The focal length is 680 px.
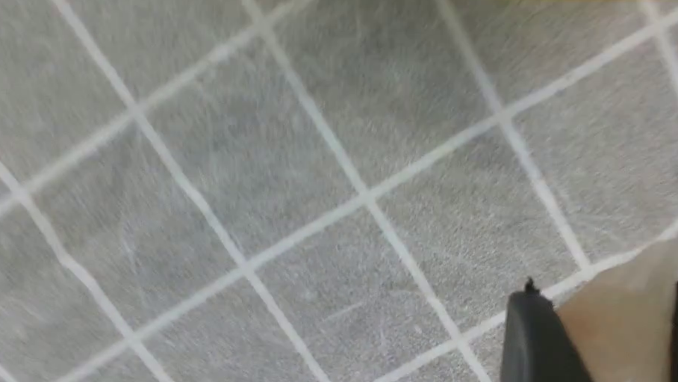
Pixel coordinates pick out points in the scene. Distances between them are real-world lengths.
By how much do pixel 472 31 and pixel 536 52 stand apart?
0.054 feet

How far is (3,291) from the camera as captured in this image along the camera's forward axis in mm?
192

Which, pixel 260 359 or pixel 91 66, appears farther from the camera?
pixel 260 359

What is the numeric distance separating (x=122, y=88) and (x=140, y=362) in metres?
0.080

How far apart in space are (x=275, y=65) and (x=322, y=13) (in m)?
0.017

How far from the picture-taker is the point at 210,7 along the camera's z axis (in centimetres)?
16.2

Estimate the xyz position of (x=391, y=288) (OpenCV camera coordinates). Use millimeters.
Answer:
(15, 27, 187)

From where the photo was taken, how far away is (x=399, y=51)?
0.541ft

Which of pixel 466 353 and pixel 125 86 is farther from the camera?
pixel 466 353

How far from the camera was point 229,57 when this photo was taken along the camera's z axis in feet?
0.547

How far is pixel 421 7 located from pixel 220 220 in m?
0.076

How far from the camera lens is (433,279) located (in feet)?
0.608

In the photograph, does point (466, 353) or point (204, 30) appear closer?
point (204, 30)

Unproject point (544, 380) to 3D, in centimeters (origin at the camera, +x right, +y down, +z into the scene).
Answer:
(2.6, 2.4, 8.7)

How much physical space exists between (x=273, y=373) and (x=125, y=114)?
8.4cm

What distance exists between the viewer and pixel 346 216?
0.592ft

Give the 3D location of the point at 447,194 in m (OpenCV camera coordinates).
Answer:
(0.028, 0.001, 0.177)

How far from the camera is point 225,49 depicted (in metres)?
0.166

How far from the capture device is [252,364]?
0.644 feet

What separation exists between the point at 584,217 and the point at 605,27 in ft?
0.160

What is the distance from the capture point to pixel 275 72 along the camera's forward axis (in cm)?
16.7
